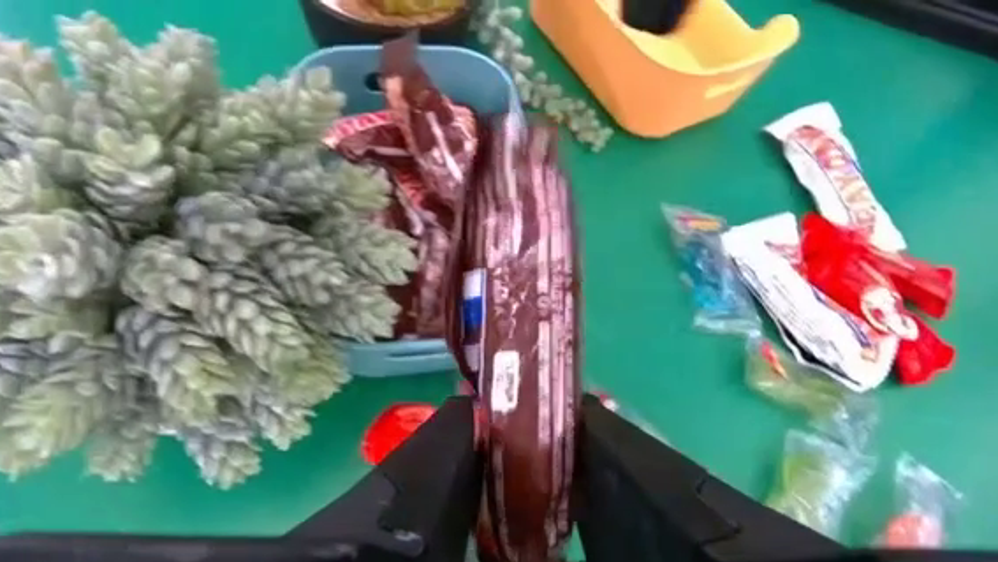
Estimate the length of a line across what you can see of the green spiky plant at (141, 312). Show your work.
Physical size ≈ 12.3 cm
Edge pixels: (133, 479), (155, 41)
Size in pixels = √((155 - 133)² + (479 - 41)²) = 439 px
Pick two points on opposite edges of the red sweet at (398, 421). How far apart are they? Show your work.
Physical size ≈ 3.0 cm
Edge pixels: (362, 455), (418, 403)
Size in pixels = √((418 - 362)² + (455 - 403)²) = 76 px
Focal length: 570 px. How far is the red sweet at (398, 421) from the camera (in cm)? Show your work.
Distance from the camera = focal length × physical size / size in pixels = 570 × 3.0 / 76 = 22.5 cm
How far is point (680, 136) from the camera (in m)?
0.347
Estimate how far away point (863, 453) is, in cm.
26.2
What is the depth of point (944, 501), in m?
0.257
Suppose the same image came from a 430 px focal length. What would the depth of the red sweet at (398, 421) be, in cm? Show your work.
Distance from the camera = focal length × physical size / size in pixels = 430 × 3.0 / 76 = 17.0 cm
